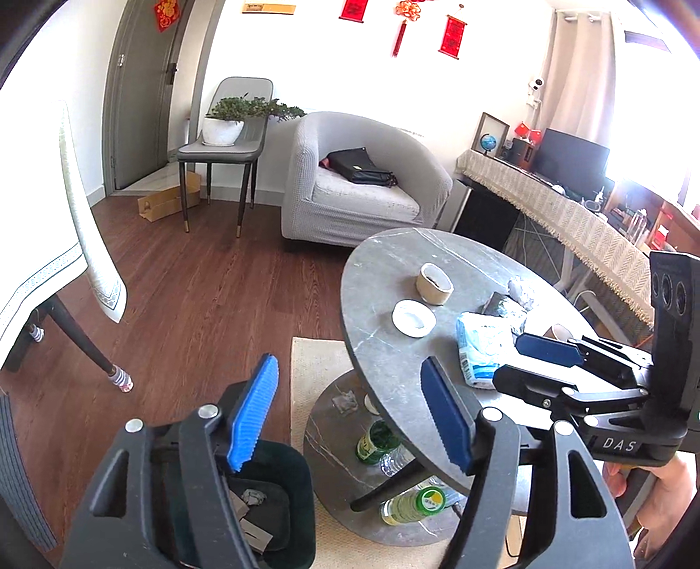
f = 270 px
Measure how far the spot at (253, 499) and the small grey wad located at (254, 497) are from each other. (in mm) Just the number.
6

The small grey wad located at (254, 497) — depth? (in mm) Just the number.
423

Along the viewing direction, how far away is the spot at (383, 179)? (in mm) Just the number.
1225

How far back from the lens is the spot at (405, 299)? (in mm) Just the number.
280

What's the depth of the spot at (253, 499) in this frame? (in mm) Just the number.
420

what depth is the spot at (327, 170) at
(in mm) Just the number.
1264

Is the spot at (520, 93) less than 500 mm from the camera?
No.

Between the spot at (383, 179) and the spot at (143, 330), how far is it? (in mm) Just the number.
1211

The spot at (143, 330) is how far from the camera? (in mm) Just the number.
703

